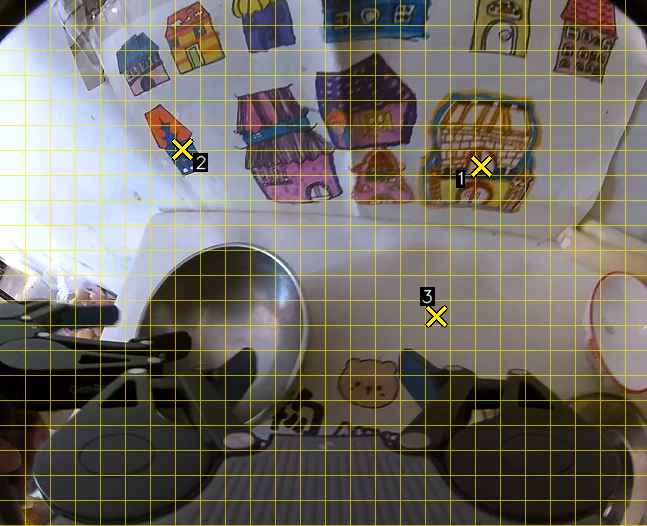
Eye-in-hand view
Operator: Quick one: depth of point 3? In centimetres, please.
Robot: about 20.3 cm
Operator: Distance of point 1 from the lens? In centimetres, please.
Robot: about 18.1 cm
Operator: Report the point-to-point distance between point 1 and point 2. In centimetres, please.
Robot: about 25.0 cm
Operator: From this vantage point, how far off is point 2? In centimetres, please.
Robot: about 23.4 cm
